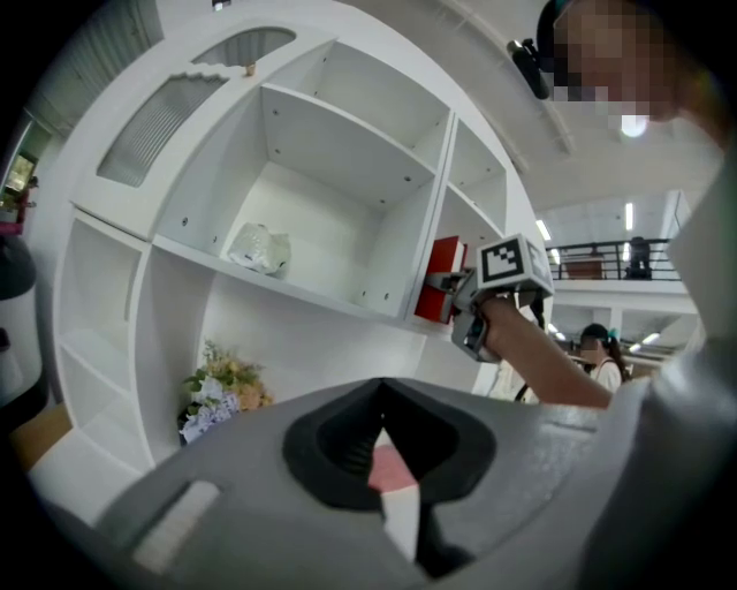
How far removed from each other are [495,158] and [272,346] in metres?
0.901

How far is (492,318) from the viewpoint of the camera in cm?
19.2

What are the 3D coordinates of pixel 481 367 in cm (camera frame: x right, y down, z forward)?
(28.8, 19.7, 39.9)

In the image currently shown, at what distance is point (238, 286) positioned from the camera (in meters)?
0.375

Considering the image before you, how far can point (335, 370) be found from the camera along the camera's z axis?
486 millimetres

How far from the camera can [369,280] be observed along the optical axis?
17.77 inches

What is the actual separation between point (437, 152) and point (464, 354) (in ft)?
1.762

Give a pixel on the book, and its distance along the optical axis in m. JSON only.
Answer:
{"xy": [443, 258], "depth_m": 0.314}

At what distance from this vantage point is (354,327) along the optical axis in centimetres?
50.5

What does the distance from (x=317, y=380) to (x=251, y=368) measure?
18.7 cm

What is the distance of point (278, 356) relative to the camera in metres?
0.419

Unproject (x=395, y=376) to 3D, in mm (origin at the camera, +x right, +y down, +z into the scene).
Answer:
(76, 291, 571)

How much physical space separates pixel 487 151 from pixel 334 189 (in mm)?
515

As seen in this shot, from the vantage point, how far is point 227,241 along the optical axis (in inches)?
13.90

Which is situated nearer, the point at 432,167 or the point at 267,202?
the point at 432,167

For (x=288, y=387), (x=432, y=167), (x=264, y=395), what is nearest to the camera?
(x=432, y=167)

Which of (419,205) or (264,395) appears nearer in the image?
(419,205)

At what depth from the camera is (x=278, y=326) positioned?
41.9cm
